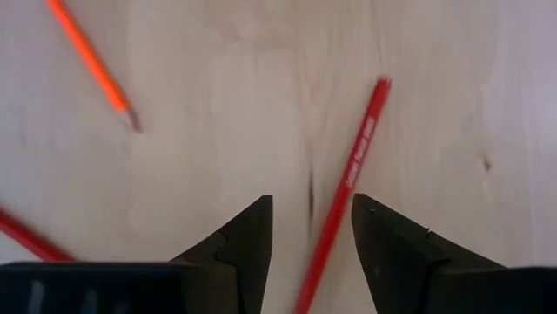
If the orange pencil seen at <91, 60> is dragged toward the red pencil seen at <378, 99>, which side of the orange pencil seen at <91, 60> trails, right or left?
left
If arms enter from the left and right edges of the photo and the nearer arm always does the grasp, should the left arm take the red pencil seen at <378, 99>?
no
